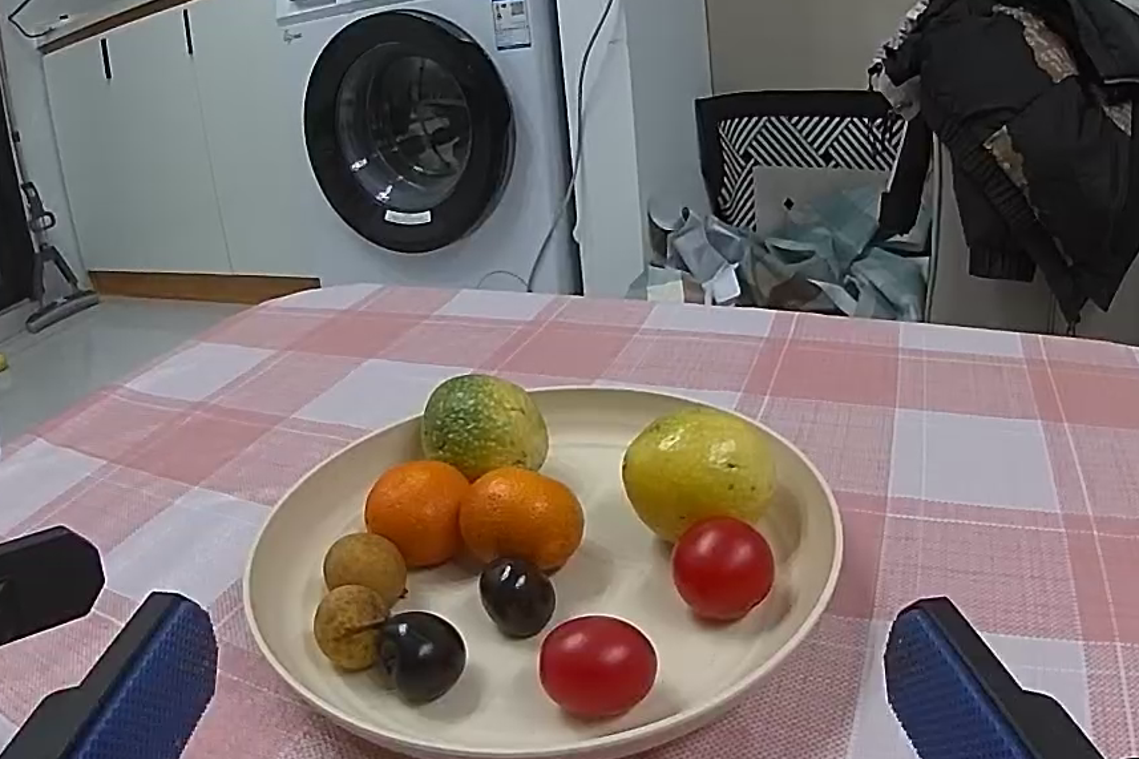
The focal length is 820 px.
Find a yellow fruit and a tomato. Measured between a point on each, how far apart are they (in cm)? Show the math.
Yellow fruit: at (368, 562), depth ~ 23.6 cm
Tomato: at (723, 568), depth ~ 22.6 cm
Difference in the image plane ~ 10.4 cm
Depth difference = 23.6 - 22.6 = 1.0 cm
Straight-line distance = sqrt(difference in the image plane**2 + depth difference**2) = sqrt(10.4**2 + 1.0**2) = 10.4 cm
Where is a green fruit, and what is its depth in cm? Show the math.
Location: (480, 424)
Edges: (420, 435), (541, 415)
Apparent size = sqrt((541 - 420)**2 + (435 - 415)**2) = 123 px
Real size ~ 4.3 cm
Depth = focal length * real size / apparent size = 820 * 4.3 / 123 = 28.7 cm
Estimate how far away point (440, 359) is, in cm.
43.4
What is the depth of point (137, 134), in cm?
165.3
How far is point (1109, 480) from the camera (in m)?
0.267
